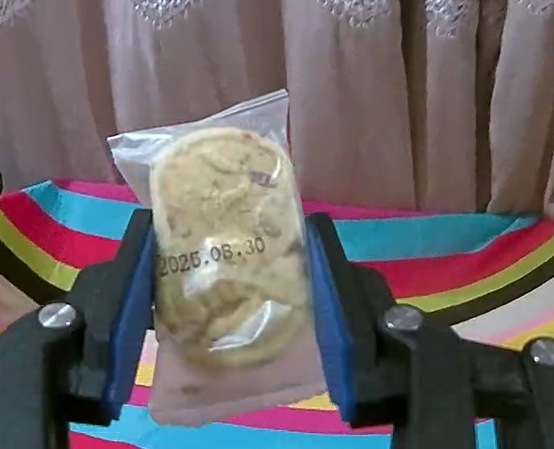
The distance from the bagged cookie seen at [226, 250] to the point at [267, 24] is 59.6 centimetres.
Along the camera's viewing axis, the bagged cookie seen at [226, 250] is 11.1 centimetres out.
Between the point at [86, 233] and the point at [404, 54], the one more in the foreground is the point at [404, 54].
